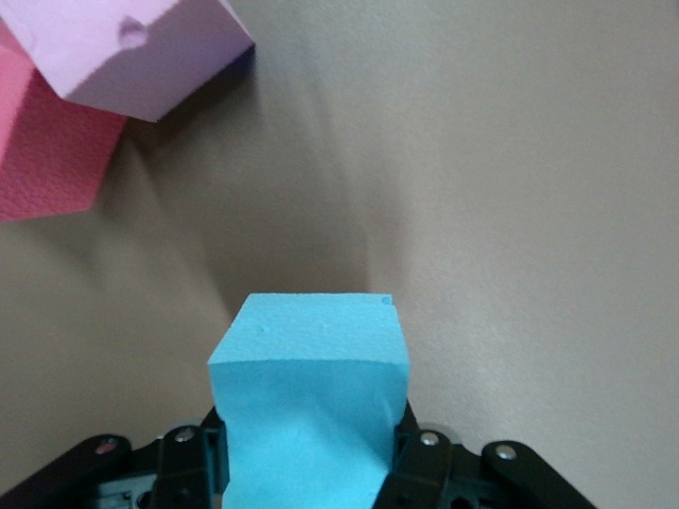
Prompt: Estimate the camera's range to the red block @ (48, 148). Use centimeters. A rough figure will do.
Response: 16 centimeters

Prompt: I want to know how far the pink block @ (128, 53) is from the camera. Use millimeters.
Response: 133 millimeters

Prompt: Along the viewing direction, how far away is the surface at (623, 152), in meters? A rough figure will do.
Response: 0.18 meters

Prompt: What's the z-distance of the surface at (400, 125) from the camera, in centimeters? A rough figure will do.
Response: 19 centimeters

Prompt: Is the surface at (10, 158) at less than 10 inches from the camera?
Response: Yes

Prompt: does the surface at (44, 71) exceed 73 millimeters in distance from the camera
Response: Yes

